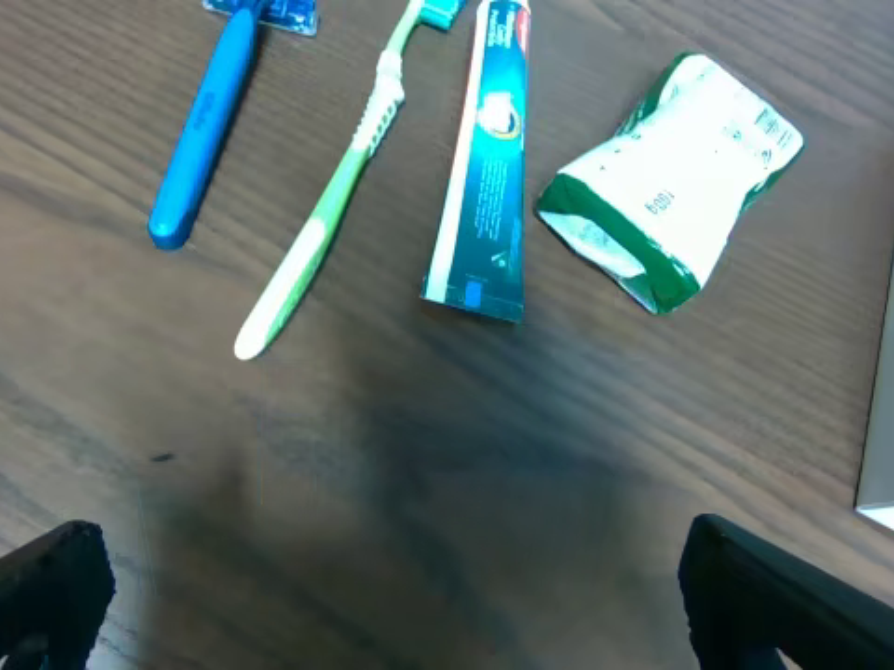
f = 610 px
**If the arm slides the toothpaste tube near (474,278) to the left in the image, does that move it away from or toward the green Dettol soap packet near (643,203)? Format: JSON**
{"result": "away from"}

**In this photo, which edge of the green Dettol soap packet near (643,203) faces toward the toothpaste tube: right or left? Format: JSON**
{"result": "left"}

